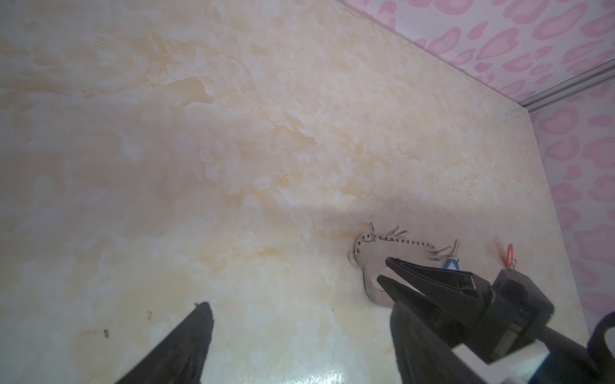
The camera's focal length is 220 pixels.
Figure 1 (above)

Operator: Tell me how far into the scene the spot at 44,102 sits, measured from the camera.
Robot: 16.7 centimetres
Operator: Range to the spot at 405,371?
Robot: 8.2 centimetres
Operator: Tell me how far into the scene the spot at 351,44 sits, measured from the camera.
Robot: 34.2 centimetres
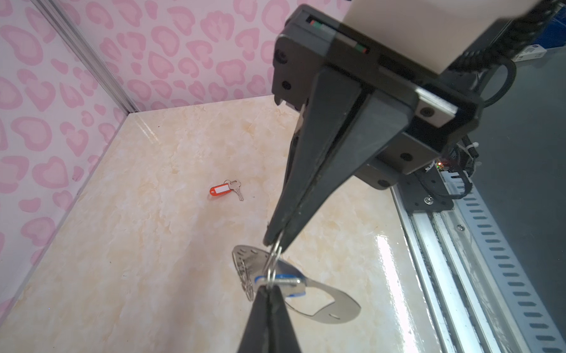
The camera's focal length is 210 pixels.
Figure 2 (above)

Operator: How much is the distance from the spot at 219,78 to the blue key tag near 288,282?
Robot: 66.1 centimetres
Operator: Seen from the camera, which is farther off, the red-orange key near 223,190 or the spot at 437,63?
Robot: the red-orange key near 223,190
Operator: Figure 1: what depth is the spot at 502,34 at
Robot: 44.4 centimetres
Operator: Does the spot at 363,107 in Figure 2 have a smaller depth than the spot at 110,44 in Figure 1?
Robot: yep
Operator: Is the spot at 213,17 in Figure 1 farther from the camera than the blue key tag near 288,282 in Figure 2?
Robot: yep
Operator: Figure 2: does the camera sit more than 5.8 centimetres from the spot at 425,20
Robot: yep
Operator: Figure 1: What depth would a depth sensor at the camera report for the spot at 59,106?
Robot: 17.0 centimetres
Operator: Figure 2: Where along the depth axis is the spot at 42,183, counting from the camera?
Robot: 43.9 centimetres
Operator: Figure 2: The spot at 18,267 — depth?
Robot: 38.8 centimetres
